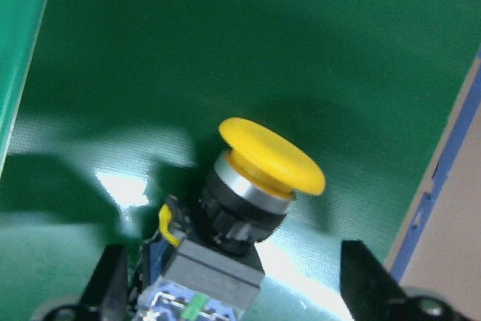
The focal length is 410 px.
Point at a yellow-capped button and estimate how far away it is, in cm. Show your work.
Position in the image: (267, 159)
Edge pixels: (219, 129), (320, 194)
Span in the image = √((320 − 219)² + (194 − 129)²) = 120 px
Actual span ≈ 3.8 cm
Depth = focal length × actual span / span in the image = 410 × 3.8 / 120 = 13.0 cm
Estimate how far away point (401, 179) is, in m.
0.155
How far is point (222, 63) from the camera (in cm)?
13.9
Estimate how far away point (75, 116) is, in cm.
13.6
